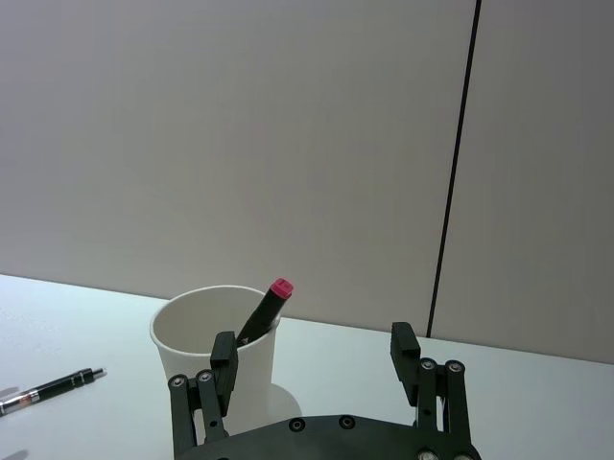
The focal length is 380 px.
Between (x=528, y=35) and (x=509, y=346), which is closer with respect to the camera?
(x=528, y=35)

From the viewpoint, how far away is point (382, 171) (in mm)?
379

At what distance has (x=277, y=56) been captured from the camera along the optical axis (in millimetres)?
364

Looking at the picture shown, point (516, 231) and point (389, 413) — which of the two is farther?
point (516, 231)

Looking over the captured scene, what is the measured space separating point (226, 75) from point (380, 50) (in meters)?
0.153

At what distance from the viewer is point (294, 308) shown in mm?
463

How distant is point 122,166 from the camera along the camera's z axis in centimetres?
45.0

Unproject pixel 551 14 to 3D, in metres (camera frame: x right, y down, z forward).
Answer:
(0.198, -0.174, 0.301)

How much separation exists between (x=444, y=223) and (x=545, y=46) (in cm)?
17.3

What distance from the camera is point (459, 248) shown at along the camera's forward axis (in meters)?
0.388

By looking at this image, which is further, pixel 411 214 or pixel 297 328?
pixel 297 328

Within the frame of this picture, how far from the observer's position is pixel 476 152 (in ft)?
1.153

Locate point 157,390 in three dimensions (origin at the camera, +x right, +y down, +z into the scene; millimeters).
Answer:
(-140, 153, 358)

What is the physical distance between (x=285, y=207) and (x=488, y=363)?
10.71 inches

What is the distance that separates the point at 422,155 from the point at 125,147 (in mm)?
334

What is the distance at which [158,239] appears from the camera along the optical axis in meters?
0.475

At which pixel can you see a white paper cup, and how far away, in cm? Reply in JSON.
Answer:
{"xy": [183, 333], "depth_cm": 28.4}

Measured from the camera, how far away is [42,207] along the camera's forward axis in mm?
501
